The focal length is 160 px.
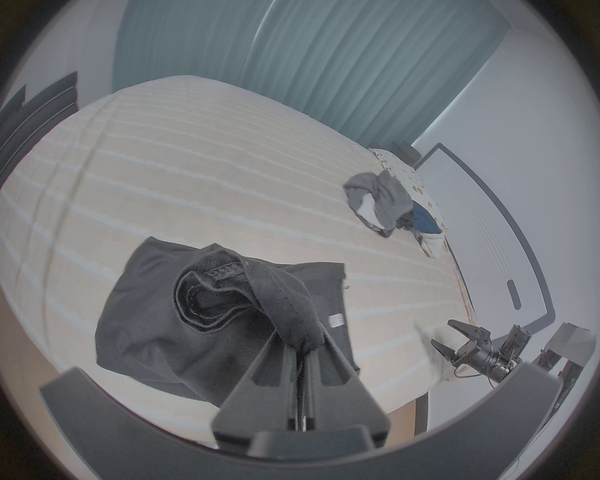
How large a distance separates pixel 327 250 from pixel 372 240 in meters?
0.182

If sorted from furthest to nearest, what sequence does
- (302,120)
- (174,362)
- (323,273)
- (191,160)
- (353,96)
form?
(353,96), (302,120), (191,160), (323,273), (174,362)

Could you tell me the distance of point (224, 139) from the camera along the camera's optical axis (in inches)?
15.24

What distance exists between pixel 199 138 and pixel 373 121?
1540 millimetres

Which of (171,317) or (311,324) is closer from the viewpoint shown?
(311,324)

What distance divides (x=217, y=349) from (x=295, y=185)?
380mm

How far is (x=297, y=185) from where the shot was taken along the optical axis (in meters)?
0.412

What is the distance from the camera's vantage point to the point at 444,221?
86.0cm

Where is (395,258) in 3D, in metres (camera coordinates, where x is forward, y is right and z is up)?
(0.450, 0.294, -0.057)

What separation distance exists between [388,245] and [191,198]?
1.736 ft

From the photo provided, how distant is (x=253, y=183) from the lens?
0.344m

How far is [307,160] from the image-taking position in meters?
0.522

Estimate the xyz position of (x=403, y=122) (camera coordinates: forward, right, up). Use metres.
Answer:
(1.169, 0.992, 1.132)

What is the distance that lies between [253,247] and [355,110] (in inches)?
61.61

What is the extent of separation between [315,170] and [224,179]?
0.301 meters

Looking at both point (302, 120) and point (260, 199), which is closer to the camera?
point (260, 199)

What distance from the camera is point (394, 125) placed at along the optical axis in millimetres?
1218

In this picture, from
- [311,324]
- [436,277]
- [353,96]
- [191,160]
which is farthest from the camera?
[353,96]

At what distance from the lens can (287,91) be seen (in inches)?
41.58

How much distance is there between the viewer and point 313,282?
0.256m

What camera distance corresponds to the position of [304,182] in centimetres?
43.3

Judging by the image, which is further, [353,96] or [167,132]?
[353,96]

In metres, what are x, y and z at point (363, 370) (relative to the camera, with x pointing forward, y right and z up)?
(0.223, 0.111, -0.225)
